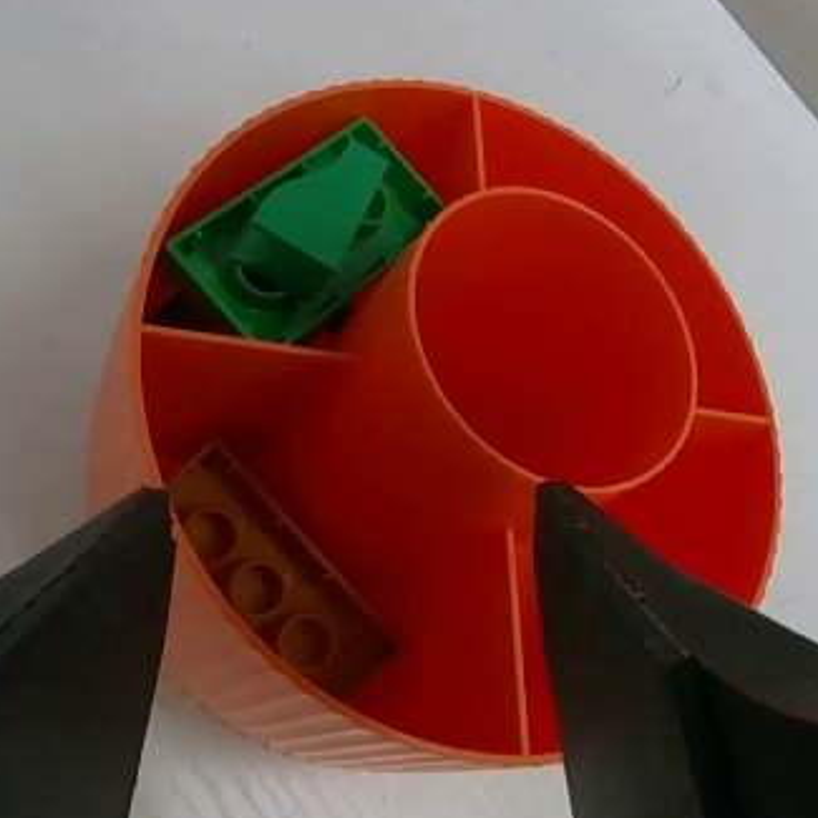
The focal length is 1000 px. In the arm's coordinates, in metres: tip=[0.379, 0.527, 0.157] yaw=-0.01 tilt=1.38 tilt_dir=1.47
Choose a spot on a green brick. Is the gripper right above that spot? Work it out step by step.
Green brick: pixel (278, 257)
Where the gripper would land: (228, 616)
Offset right in the picture: about -0.007 m, after correcting for the viewing angle (in raw pixels, the point is right of the landing spot)
Offset up in the picture: about 0.059 m
Picture right, in the arm's axes = (cos(yaw), sin(yaw)) = (cos(-0.01), sin(-0.01)) = (1.000, -0.010)
Picture up, in the arm's axes = (-sin(yaw), cos(yaw)) = (0.010, 1.000)
Move = offset right * picture right + offset up * picture up = -0.007 * (1.000, -0.010) + 0.059 * (0.010, 1.000) = (-0.006, 0.059) m
Target = tip + move = (0.379, 0.527) + (-0.006, 0.059) = (0.373, 0.586) m
Length of the move = sqrt((-0.006)^2 + 0.059^2) = 0.059 m
Lined up (within 0.02 m)? 0.059 >= 0.02, so no
